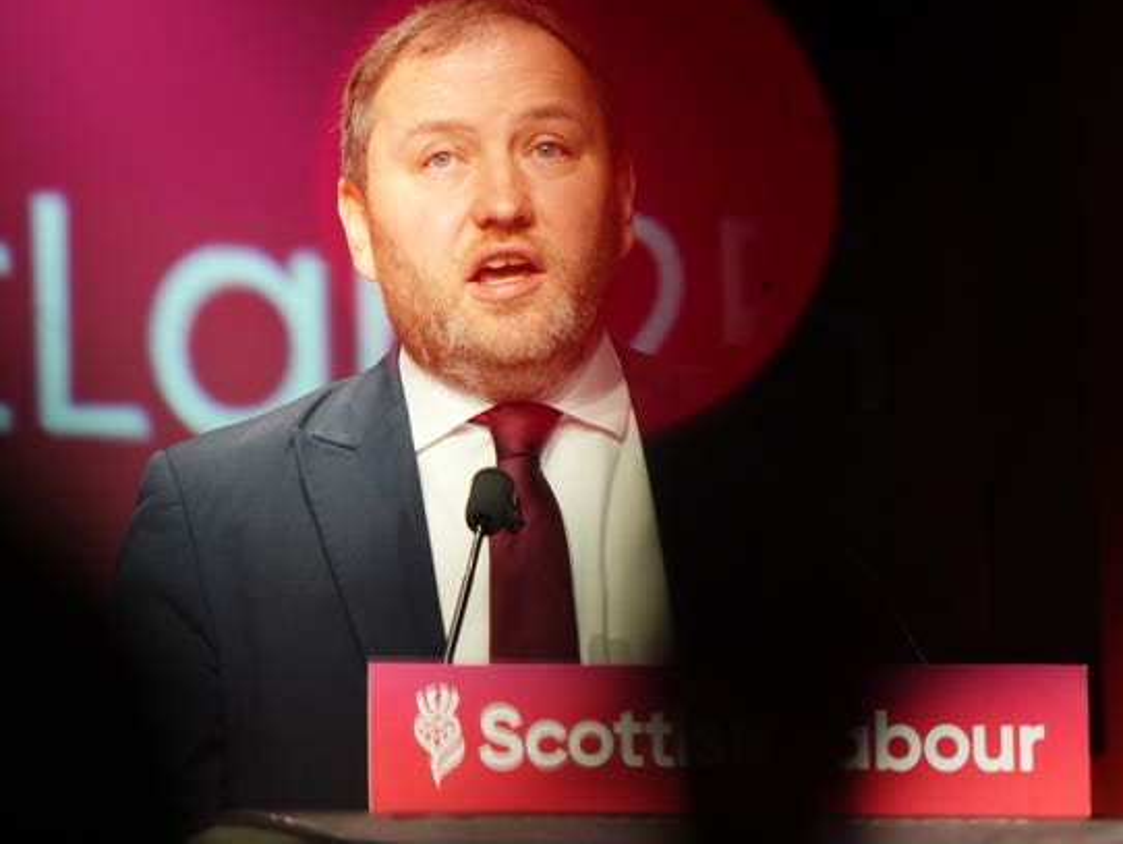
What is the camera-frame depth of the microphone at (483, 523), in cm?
610.5
